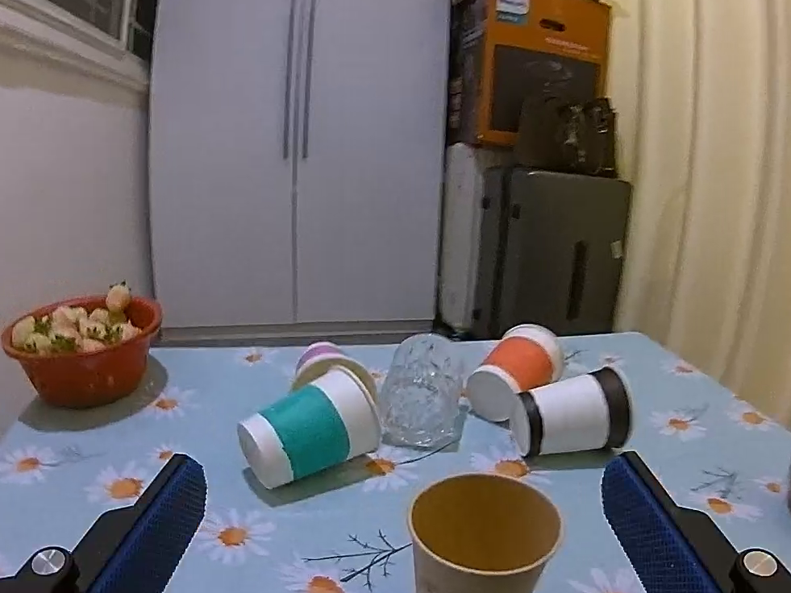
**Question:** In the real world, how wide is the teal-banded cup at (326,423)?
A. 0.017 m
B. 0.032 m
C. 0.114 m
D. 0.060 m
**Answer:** D

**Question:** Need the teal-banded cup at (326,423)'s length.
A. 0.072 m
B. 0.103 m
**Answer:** B

